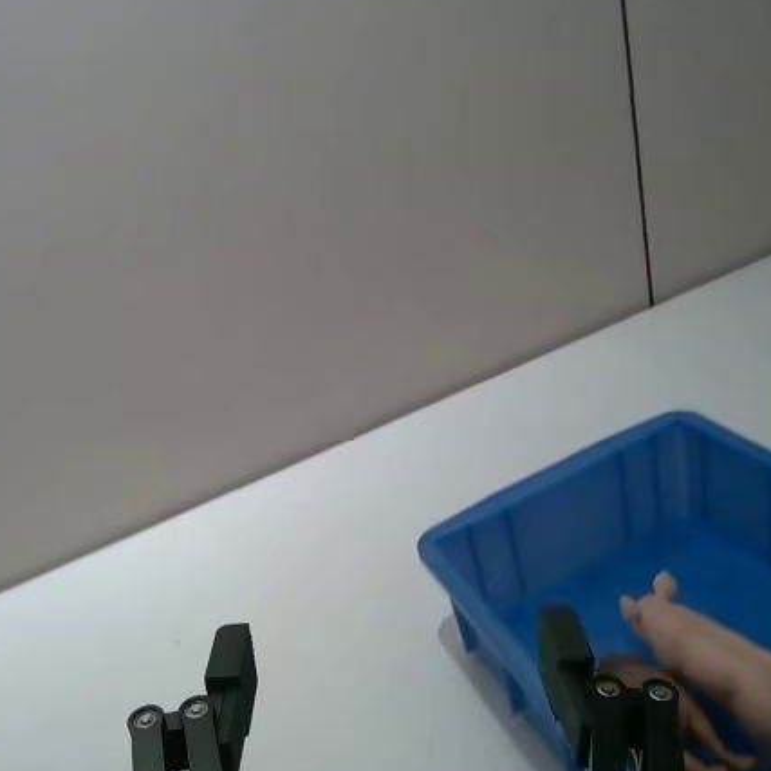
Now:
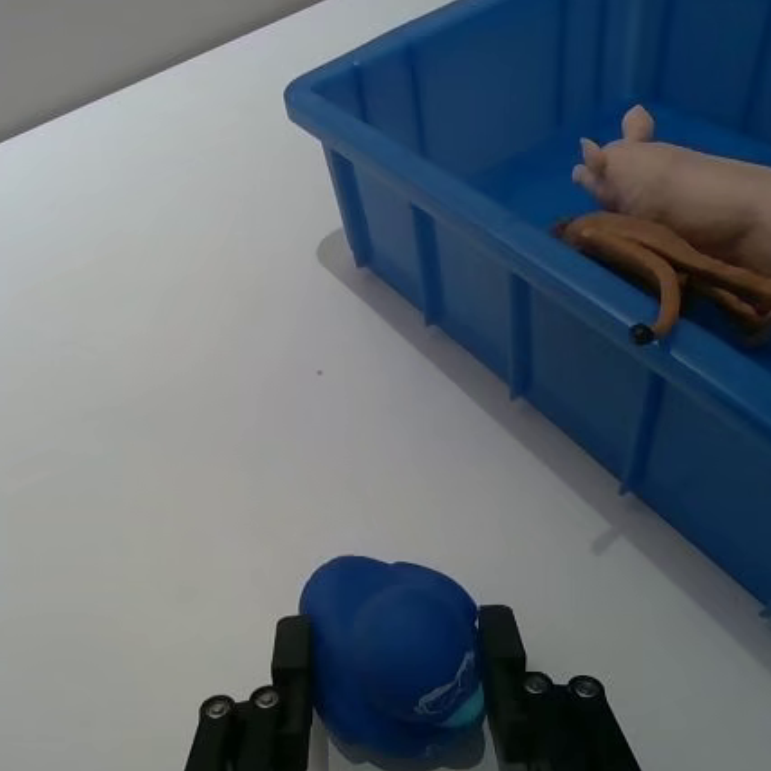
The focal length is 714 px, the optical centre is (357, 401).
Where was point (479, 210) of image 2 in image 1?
[535, 677]
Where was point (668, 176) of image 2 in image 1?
[681, 637]
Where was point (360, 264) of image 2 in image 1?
[468, 649]
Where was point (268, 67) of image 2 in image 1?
[412, 450]
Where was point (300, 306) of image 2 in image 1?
[423, 679]
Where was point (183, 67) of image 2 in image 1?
[349, 443]
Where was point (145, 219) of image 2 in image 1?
[315, 583]
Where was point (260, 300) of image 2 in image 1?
[395, 670]
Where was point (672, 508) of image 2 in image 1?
out of view
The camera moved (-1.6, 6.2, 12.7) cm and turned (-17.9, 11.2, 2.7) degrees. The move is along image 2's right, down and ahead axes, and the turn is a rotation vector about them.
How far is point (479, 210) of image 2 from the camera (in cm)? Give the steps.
Same point in image 1: (535, 677)
Lens distortion: small
Without the rotation = (535, 677) rotated by (17.9, -11.2, -2.7) degrees = (391, 432)
Shift in y = 432 - 210 = 222 px
Pixels from centre = 432 - 401 = 31 px
Depth = (focal length * move down - pixels from centre * move ahead) / shift = (714 * 6.2 - 31 * 12.7) / 222 = (4426.8 - 393.7) / 222 = 4033.1 / 222 = 18.2 cm
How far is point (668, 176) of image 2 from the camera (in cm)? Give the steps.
Same point in image 1: (681, 637)
Lens distortion: small
Without the rotation = (681, 637) rotated by (17.9, -11.2, -2.7) degrees = (518, 388)
Shift in y = 388 - 176 = 212 px
Pixels from centre = 388 - 401 = -13 px
Depth = (focal length * move down - pixels from centre * move ahead) / shift = (714 * 6.2 - (-13) * 12.7) / 212 = (4426.8 - (-165.1)) / 212 = 4591.9 / 212 = 21.7 cm
